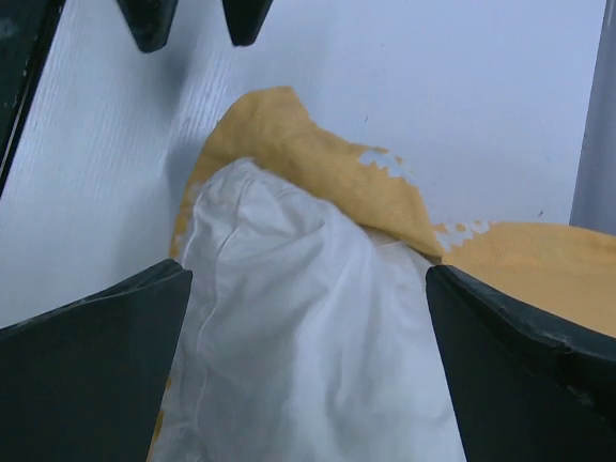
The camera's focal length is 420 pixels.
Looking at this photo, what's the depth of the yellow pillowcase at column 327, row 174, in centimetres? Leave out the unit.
25.9
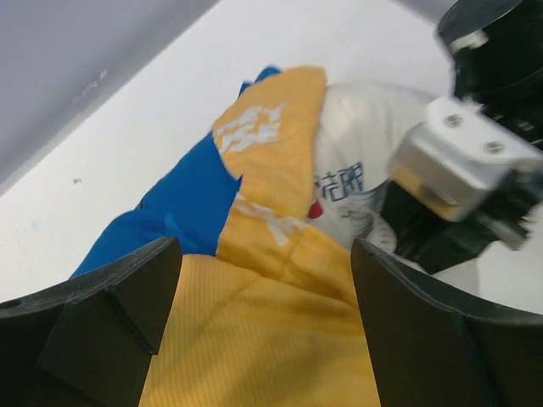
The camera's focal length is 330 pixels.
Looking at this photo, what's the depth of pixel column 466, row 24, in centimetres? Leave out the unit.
17.5
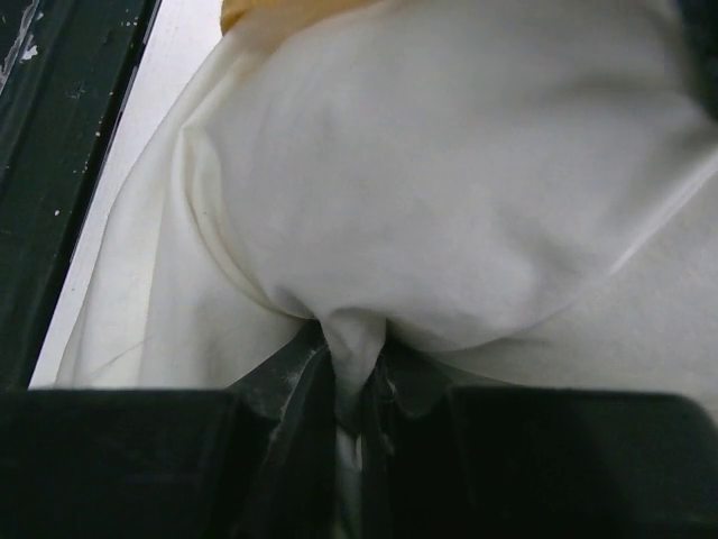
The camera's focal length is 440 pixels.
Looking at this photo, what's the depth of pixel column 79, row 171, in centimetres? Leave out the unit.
27.4
